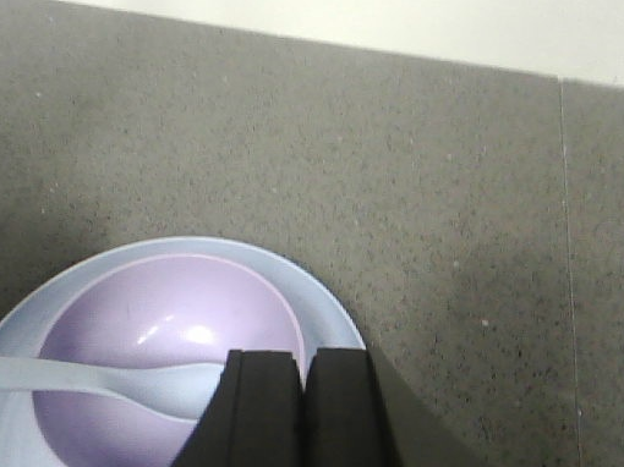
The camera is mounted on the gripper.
Operator: Which has the larger distance to the camera, the surface at (596,307) or the surface at (86,104)?
Robot: The surface at (86,104)
Operator: How much larger is the depth of the surface at (377,32) than that of the surface at (540,149)? No need to be exact.
Robot: ~81 millimetres
Operator: Which of these is closer to the viewer: the surface at (202,136) or the surface at (72,412)?
Robot: The surface at (72,412)
Operator: What distance separates the surface at (193,456) from the camera? No need to be exact.
Robot: ~81 millimetres
Operator: how far between the surface at (596,307) and the surface at (193,456)
No need to be exact.
Robot: ~384 millimetres
